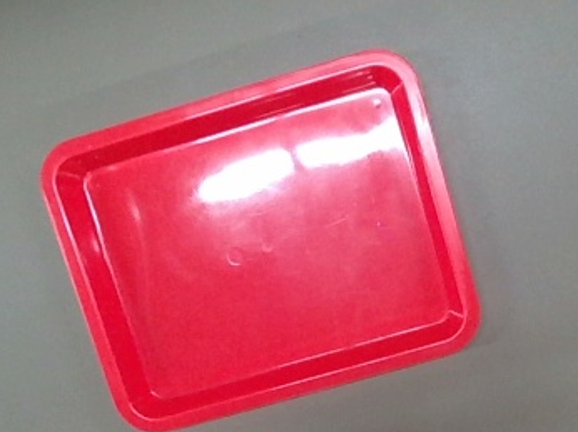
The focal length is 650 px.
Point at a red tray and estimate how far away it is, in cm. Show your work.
Position in the image: (261, 241)
Edges: (79, 297), (446, 191)
Size in pixels = √((446 - 79)² + (297 - 191)²) = 382 px
Real size ≈ 32.9 cm
Distance = focal length × real size / size in pixels = 650 × 32.9 / 382 = 56.0 cm
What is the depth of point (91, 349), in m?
0.59
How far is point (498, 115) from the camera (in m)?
0.56
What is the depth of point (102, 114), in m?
0.56
